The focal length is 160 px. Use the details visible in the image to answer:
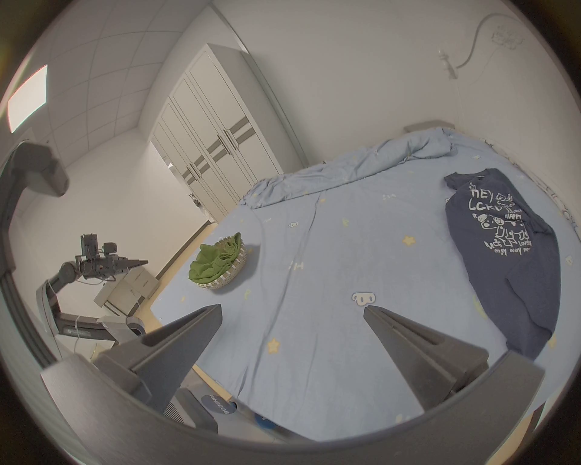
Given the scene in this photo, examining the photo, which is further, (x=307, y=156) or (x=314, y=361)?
(x=307, y=156)

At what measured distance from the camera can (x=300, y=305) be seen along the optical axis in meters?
0.372

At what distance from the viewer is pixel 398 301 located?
26.3 cm

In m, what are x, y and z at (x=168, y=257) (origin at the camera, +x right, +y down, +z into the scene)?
(-2.526, 0.525, 2.738)

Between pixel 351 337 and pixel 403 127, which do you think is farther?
pixel 403 127

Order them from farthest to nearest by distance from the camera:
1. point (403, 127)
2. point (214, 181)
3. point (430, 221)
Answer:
point (214, 181), point (403, 127), point (430, 221)

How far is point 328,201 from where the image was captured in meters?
0.709

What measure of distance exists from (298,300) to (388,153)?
0.823m

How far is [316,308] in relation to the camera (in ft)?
1.127

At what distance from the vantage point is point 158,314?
0.635m

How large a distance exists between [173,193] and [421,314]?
405.4 centimetres

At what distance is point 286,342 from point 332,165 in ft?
3.104

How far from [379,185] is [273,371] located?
29.22 inches

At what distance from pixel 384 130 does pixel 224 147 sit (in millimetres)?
1657

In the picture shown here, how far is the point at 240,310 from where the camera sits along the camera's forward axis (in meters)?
0.440

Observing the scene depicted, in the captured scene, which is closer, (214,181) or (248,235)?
(248,235)

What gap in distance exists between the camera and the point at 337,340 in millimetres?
265

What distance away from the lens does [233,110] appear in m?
1.161

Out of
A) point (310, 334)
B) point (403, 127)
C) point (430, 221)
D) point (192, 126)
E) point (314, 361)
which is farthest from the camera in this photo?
point (192, 126)

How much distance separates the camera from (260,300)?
43.9cm

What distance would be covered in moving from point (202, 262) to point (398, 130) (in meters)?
1.931

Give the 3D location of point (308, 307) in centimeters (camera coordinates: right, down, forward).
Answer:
(4.3, 18.1, 35.7)

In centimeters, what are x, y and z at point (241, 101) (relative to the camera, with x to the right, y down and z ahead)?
(-42.0, -113.5, 108.3)
